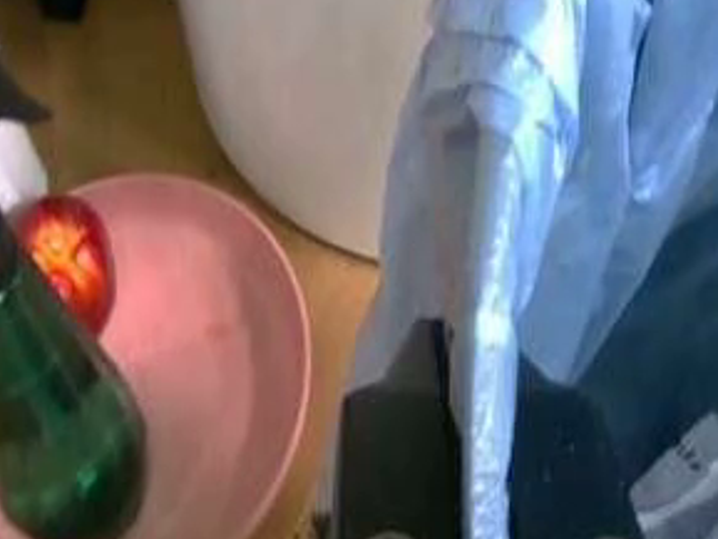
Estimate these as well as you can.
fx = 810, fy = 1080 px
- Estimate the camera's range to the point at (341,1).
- roughly 17.7 in
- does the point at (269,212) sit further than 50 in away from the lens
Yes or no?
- no
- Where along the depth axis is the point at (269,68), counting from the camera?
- roughly 19.8 in
